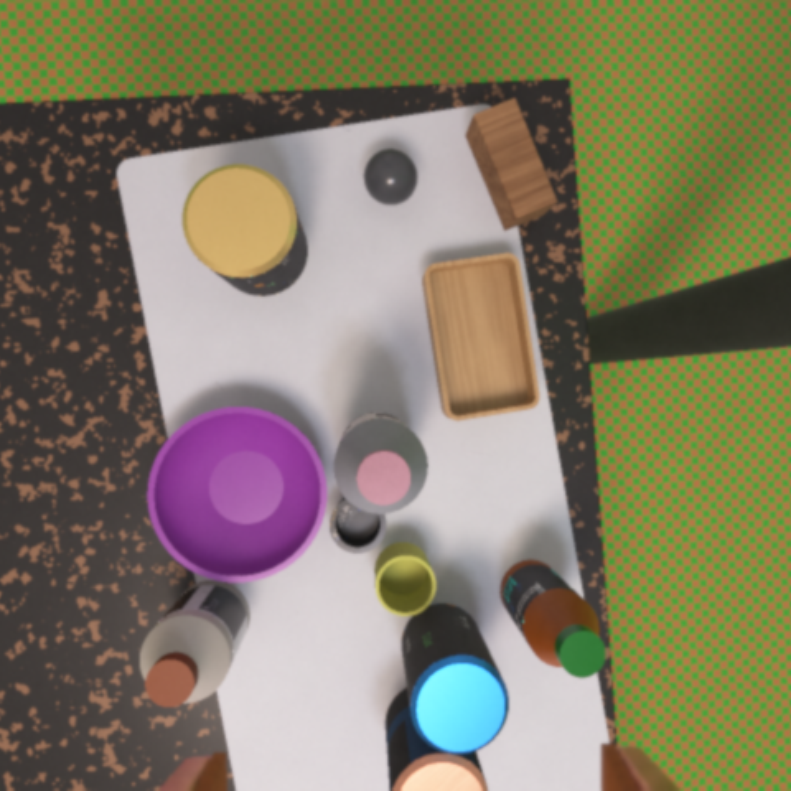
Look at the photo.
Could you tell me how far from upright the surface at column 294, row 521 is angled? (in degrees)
50°
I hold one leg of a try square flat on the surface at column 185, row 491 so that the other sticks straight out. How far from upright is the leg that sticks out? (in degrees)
38°
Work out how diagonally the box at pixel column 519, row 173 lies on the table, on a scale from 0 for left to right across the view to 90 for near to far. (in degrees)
67°
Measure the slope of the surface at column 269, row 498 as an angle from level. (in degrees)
0°
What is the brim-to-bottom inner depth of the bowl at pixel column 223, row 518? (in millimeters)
38 millimetres
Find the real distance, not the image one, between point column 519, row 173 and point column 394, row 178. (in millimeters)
95 millimetres
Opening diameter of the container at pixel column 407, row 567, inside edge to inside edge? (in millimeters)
41 millimetres
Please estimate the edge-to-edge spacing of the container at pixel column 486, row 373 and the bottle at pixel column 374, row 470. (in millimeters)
31 millimetres
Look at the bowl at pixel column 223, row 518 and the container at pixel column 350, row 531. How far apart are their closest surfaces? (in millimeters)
7 millimetres
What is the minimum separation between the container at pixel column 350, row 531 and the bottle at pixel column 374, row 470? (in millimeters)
6 millimetres
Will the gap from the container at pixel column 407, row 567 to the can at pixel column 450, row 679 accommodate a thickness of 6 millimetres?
yes
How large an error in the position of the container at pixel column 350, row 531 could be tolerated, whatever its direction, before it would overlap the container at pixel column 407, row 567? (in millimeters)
11 millimetres
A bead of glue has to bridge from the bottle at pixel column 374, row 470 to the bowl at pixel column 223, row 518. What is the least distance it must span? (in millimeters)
12 millimetres
